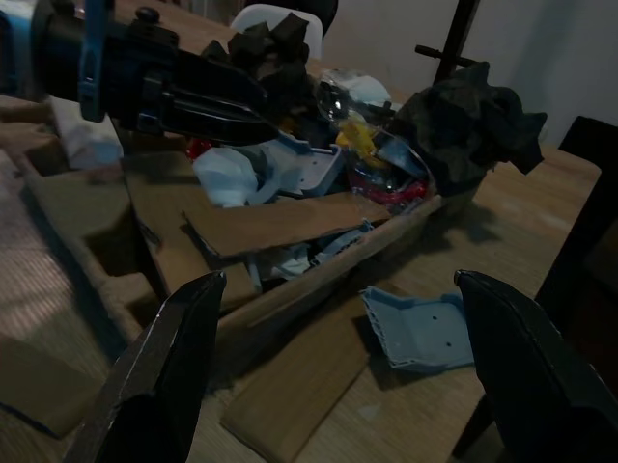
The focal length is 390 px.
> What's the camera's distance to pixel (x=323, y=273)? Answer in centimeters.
20.4 cm.
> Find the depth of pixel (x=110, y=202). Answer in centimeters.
21.2 cm.
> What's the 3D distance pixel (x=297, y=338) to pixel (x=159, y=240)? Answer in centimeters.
9.3 cm.
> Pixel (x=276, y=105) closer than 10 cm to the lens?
No.
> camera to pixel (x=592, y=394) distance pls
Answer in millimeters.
63 mm.
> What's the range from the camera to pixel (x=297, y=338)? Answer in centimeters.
22.1 cm.
